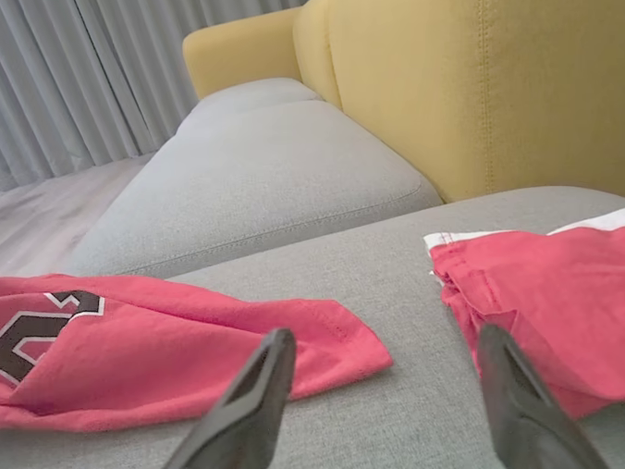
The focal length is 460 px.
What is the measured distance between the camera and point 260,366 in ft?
0.307

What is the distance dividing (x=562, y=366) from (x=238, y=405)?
0.142 m

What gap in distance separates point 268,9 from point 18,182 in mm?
2154

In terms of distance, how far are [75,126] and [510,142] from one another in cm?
357.5

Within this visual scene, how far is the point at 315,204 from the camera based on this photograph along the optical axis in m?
0.644

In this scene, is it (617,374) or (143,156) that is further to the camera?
(143,156)

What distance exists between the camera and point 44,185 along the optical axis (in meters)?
3.371

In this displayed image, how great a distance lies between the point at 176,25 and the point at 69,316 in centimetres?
351.7

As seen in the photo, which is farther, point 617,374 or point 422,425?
point 422,425

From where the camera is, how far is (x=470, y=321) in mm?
214

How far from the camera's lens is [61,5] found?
130.37 inches

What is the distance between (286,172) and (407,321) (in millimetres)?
499

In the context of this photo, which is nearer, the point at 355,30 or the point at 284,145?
the point at 284,145

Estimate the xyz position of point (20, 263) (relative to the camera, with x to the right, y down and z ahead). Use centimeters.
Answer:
(-111.9, 12.0, 192.3)

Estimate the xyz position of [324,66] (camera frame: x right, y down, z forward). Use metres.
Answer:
(0.051, -0.575, 1.687)

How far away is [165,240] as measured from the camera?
64.8 cm

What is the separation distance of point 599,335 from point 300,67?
2597 mm

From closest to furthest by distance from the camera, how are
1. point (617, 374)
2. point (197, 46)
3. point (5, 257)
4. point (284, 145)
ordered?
point (617, 374), point (284, 145), point (5, 257), point (197, 46)

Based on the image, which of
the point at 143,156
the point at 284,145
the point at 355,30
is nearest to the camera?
the point at 284,145

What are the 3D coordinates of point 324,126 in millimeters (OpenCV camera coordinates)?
(31, -234, 1053)

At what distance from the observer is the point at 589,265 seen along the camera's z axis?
22.8cm

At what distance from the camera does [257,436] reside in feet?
0.259

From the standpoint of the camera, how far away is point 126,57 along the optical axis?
3444 mm
